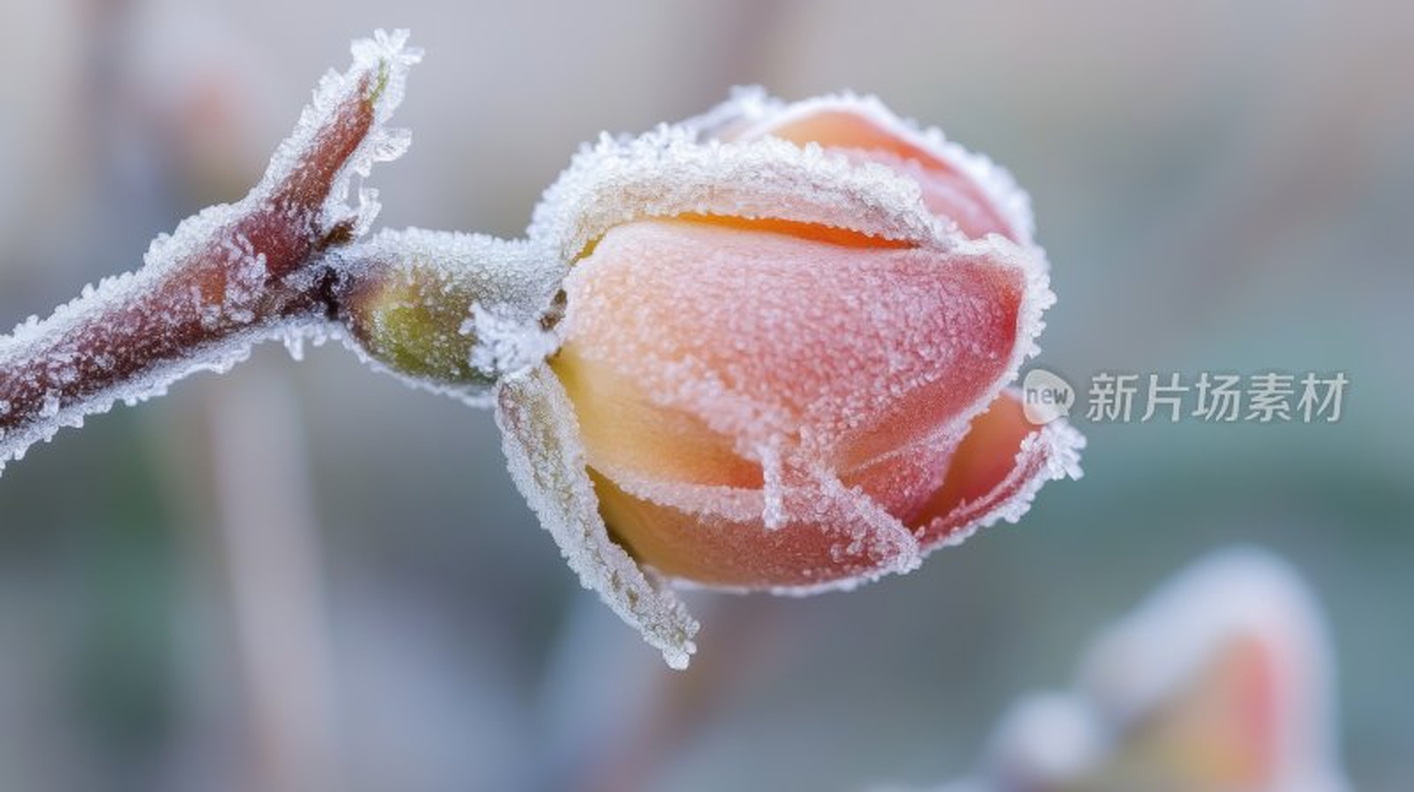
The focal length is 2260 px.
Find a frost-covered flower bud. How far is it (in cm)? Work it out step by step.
Location: (745, 352)
Edge pixels: (363, 347), (1031, 352)
Size in the image = √((1031 − 363)² + (352 − 347)²) = 668 px
True size ≈ 2.4 cm
Depth = focal length × true size / size in the image = 2260 × 2.4 / 668 = 8.1 cm
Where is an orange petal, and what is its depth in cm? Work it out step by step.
Location: (902, 159)
Edge pixels: (785, 114), (1022, 230)
Size in the image = √((1022 − 785)² + (230 − 114)²) = 264 px
True size ≈ 1.0 cm
Depth = focal length × true size / size in the image = 2260 × 1.0 / 264 = 8.6 cm
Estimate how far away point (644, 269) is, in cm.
8.0
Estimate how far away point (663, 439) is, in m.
0.080
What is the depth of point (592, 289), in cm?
8.1
